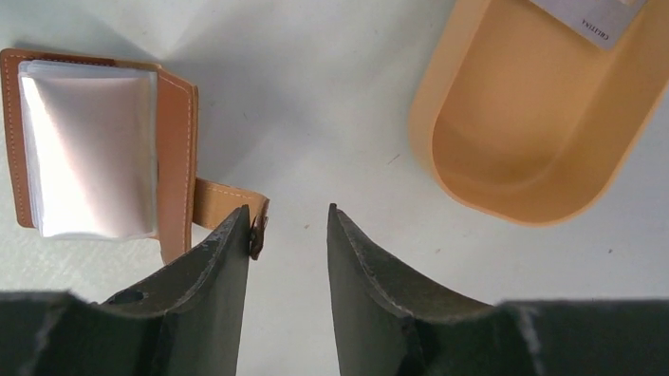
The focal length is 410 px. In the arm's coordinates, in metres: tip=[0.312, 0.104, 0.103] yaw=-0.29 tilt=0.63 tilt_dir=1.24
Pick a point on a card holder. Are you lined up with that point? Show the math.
Card holder: pixel (195, 199)
Where the gripper would land if lowered straight down: (283, 156)
Error right in the image ≈ -0.043 m
Error up in the image ≈ -0.010 m
Image right, in the arm's axes = (cos(yaw), sin(yaw)) = (cos(-0.29), sin(-0.29)) = (0.958, -0.286)
Image up, in the arm's axes = (-sin(yaw), cos(yaw)) = (0.286, 0.958)
Move = error right · image right + error up · image up = -0.043 · (0.958, -0.286) + (-0.010) · (0.286, 0.958) = (-0.044, 0.003) m
New position = tip + move = (0.312, 0.104) + (-0.044, 0.003) = (0.268, 0.107) m
Distance to move = √((-0.044)² + 0.003²) = 0.044 m
Lined up (within 0.02 m)? 0.044 ≥ 0.02, so no
